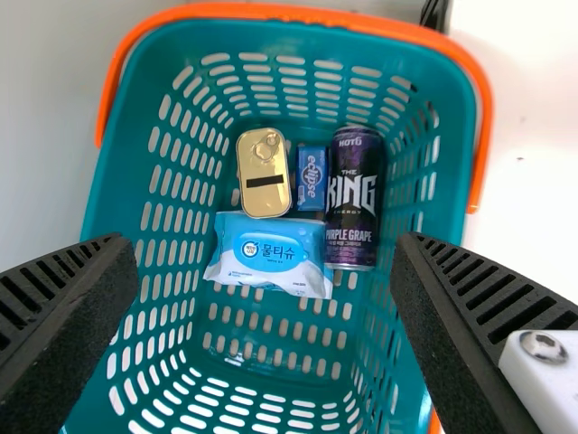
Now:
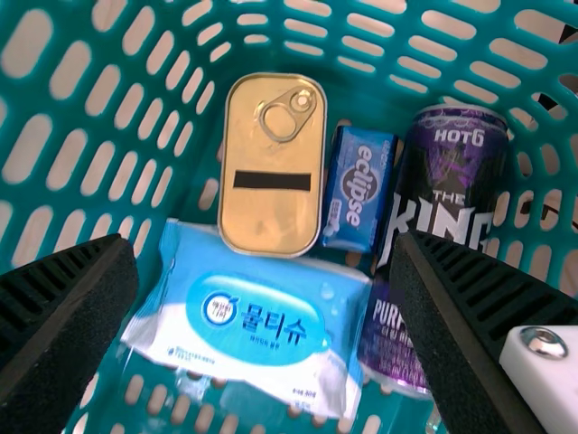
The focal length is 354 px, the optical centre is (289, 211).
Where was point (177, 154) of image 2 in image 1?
[216, 177]
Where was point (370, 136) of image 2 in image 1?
[313, 150]
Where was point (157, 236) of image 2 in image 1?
[212, 222]
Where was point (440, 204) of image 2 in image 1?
[345, 176]
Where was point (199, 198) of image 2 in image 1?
[230, 200]
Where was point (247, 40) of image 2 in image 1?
[241, 114]
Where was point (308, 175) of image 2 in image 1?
[281, 175]
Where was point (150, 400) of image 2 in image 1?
[222, 315]
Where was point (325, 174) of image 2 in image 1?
[292, 174]
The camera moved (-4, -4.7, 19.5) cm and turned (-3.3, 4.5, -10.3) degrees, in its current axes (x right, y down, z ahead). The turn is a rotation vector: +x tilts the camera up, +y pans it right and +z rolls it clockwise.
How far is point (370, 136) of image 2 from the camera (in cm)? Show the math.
Match in image 1: (313, 150)
Lens distortion: small
Without the rotation = (313, 150) rotated by (3.3, -4.5, 10.3) degrees = (298, 132)
Shift in x = 298 - 370 = -72 px
Pixels from centre = 298 - 289 = 9 px
Depth = (focal length · move right - pixels from centre · move ahead) / shift = (354 · (-4) - 9 · 19.5) / (-72) = (-1416 - 175.5) / (-72) = -1591.5 / (-72) = 22.1 cm
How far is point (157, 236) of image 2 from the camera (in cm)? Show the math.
Match in image 1: (212, 222)
Lens distortion: small
Without the rotation = (212, 222) rotated by (3.3, -4.5, 10.3) degrees = (183, 185)
Shift in y = 185 - 236 = -51 px
Pixels from centre = 185 - 211 = -26 px
Depth = (focal length · move down - pixels from centre · move ahead) / shift = (354 · (-4.7) - (-26) · 19.5) / (-51) = (-1663.8 - (-507)) / (-51) = -1156.8 / (-51) = 22.7 cm
